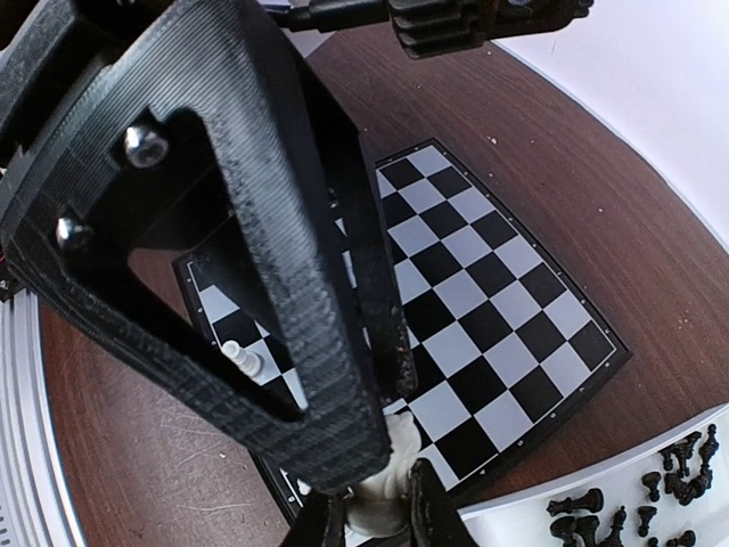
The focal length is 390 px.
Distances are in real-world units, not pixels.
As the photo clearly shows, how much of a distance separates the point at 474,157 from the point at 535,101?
15.8 cm

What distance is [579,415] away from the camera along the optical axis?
0.826 feet

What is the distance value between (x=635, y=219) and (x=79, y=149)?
17.49 inches

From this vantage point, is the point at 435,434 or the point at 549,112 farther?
the point at 549,112

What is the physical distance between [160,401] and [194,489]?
7.5 centimetres

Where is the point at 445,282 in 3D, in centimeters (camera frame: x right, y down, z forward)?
(5.8, 0.9, 29.3)

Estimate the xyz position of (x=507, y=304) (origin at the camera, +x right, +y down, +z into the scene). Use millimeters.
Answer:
(105, 26, 283)

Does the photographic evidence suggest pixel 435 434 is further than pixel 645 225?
No

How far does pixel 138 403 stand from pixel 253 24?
1.021 feet

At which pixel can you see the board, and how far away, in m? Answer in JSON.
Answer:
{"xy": [490, 296], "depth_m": 0.287}

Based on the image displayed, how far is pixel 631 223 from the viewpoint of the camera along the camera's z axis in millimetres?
341

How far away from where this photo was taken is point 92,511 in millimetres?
213

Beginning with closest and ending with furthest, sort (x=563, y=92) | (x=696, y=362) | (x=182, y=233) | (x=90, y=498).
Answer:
(x=182, y=233), (x=90, y=498), (x=696, y=362), (x=563, y=92)

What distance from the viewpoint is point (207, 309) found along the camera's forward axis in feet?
0.937

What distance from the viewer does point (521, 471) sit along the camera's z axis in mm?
235

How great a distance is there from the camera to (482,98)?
43.9 centimetres

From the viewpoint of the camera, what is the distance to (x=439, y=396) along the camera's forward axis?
0.251 meters

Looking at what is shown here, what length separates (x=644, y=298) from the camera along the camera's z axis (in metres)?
0.298
